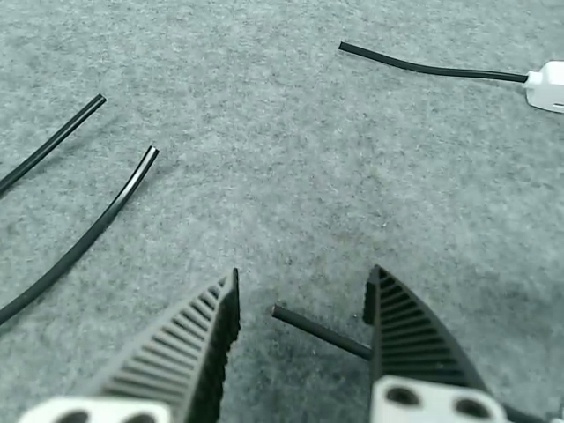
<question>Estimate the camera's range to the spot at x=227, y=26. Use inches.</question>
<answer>It's roughly 8.6 in from the lens.</answer>
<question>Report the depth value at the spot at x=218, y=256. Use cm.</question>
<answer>The depth is 15.5 cm.</answer>
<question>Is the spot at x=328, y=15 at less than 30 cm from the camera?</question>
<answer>Yep.</answer>
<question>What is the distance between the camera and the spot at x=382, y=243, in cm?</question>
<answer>The depth is 17.2 cm.</answer>
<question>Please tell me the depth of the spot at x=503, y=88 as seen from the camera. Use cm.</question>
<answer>Roughly 22.3 cm from the viewpoint.</answer>
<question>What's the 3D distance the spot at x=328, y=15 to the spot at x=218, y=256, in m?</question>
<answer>They're about 0.171 m apart.</answer>
